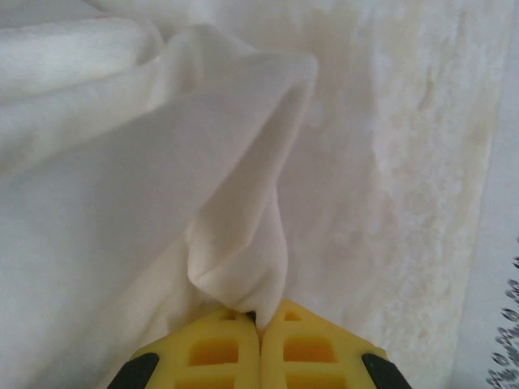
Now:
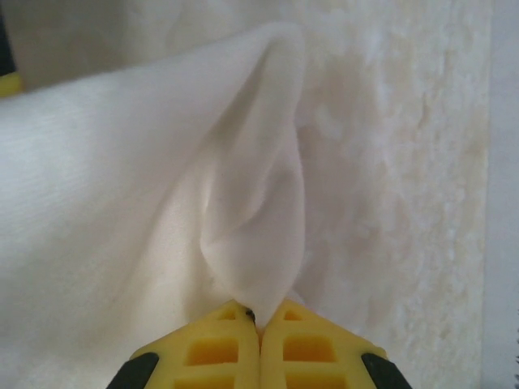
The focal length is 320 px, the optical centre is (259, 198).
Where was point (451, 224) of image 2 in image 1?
[442, 220]
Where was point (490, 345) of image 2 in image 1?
[466, 339]
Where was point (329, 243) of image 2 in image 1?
[300, 254]
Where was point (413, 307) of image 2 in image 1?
[393, 311]
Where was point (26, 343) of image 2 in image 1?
out of view
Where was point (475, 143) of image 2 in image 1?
[479, 129]
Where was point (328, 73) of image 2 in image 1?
[309, 37]
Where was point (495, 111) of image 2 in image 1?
[506, 91]
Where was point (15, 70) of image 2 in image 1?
moved
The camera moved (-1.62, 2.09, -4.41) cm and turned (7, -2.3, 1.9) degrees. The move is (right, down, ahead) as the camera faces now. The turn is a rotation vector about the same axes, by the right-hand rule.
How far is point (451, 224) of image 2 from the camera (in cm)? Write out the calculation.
Match in image 1: (442, 220)
Lens distortion: small
Without the rotation = (442, 220) rotated by (-7, 2.3, -1.9) degrees = (464, 254)
Disparity in y = 254 − 224 = 30 px
Pixels from centre = 254 − 198 = 56 px
Depth = (focal length × move down − pixels from centre × move ahead) ÷ disparity = (320 × 2.09 − 56 × (-4.41)) ÷ 30 = (668.8 − (-246.96)) ÷ 30 = 915.76 ÷ 30 = 30.5 cm
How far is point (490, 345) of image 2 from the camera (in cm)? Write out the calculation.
Match in image 1: (466, 339)
Lens distortion: small
Without the rotation = (466, 339) rotated by (-7, 2.3, -1.9) degrees = (505, 386)
Disparity in y = 386 − 345 = 41 px
Pixels from centre = 386 − 198 = 188 px
Depth = (focal length × move down − pixels from centre × move ahead) ÷ disparity = (320 × 2.09 − 188 × (-4.41)) ÷ 41 = (668.8 − (-829.08)) ÷ 41 = 1497.88 ÷ 41 = 36.5 cm
